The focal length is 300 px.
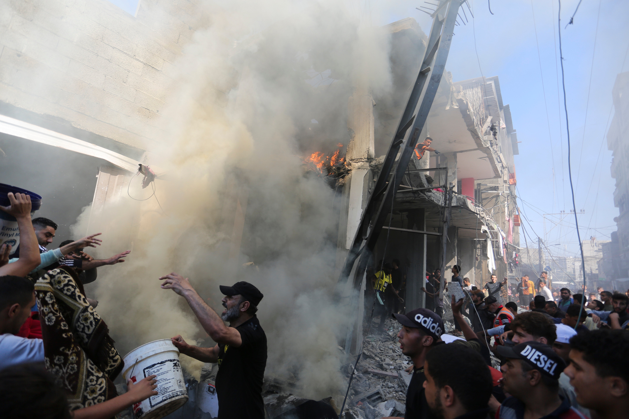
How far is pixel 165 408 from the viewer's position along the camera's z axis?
1941 mm

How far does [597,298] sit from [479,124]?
37.5 ft

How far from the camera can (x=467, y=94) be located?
1401cm

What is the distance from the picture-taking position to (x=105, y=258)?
5.20 metres

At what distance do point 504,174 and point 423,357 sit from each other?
24.6 m

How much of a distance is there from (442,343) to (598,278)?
34.9 metres

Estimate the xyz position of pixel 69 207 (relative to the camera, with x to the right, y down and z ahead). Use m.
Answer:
(-4.63, -0.04, 5.71)

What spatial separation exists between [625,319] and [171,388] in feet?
16.4

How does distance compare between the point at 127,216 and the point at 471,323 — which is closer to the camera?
the point at 127,216

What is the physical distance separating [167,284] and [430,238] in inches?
448

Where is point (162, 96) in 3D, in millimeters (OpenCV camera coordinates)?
(-3146, -2332, 6234)

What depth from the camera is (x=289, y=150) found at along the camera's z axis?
730 centimetres

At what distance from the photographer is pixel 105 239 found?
5238 millimetres

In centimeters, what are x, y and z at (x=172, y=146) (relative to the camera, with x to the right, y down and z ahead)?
(-288, -128, 611)

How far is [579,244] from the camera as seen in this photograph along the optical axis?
8.55ft

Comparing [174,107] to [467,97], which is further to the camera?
[467,97]

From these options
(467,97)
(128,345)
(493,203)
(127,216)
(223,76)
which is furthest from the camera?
(493,203)

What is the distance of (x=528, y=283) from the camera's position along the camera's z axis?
40.4 feet

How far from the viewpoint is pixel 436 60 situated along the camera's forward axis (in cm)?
437

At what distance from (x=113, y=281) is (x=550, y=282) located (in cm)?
2408

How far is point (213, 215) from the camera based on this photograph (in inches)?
253

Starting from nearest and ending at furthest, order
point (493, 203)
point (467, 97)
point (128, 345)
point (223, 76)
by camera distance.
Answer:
1. point (128, 345)
2. point (223, 76)
3. point (467, 97)
4. point (493, 203)

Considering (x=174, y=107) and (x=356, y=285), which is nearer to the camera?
(x=356, y=285)
